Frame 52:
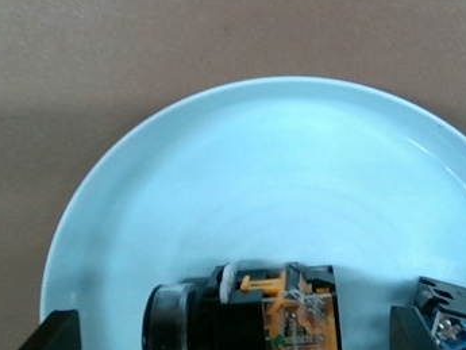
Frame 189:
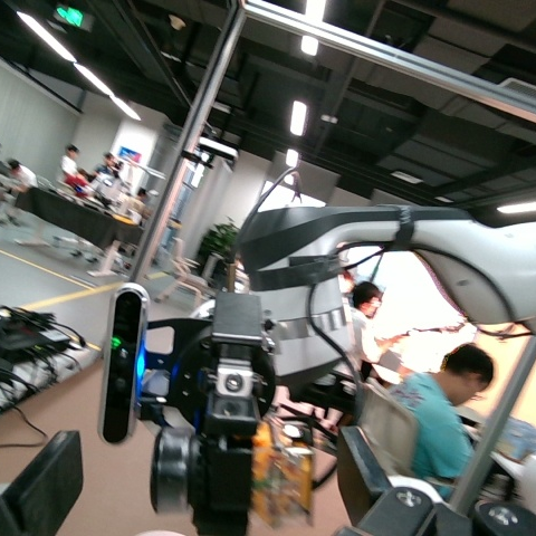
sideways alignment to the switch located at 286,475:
right by 4 centimeters
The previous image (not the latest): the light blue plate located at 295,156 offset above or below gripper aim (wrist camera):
up by 5 centimeters
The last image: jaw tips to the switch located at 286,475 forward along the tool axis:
13 centimeters
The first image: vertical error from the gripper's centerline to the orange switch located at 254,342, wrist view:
down by 1 centimeter
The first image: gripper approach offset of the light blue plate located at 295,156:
3 centimeters
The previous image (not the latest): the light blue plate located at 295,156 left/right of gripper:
right
